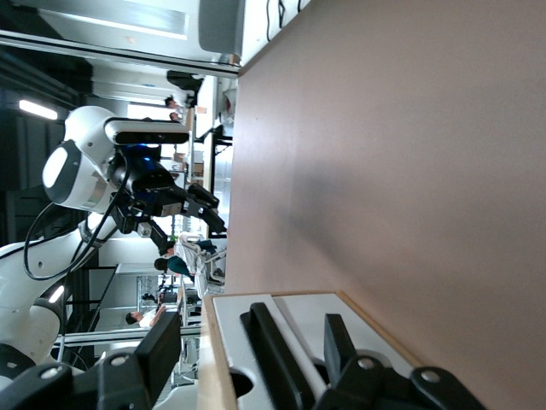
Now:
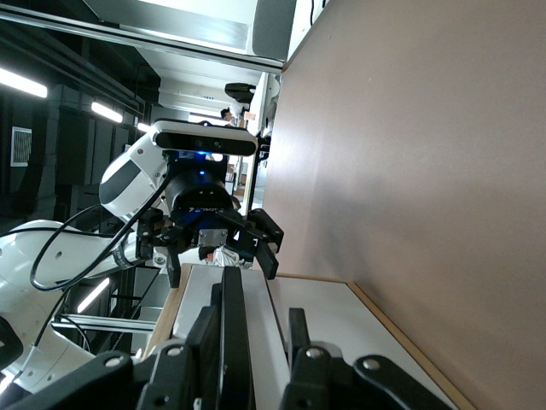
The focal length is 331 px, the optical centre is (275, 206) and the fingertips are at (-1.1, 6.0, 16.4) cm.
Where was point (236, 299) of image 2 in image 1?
[271, 326]
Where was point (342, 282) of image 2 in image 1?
[331, 292]
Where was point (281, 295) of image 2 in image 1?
[290, 312]
